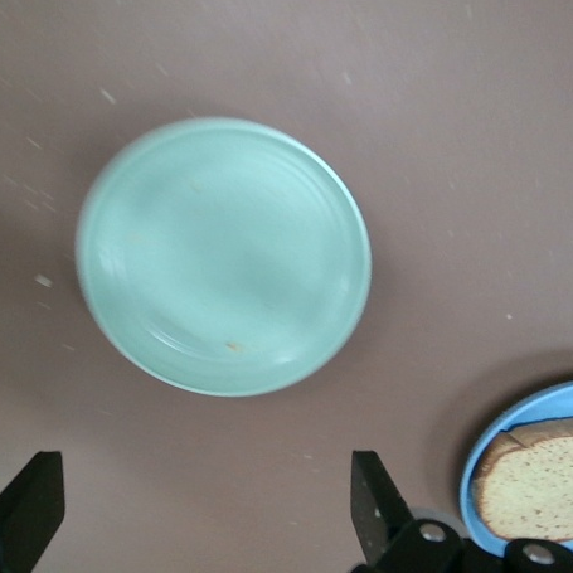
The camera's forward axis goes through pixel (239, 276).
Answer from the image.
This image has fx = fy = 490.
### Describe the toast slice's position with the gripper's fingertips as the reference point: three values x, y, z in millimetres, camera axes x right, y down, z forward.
256, 95, 211

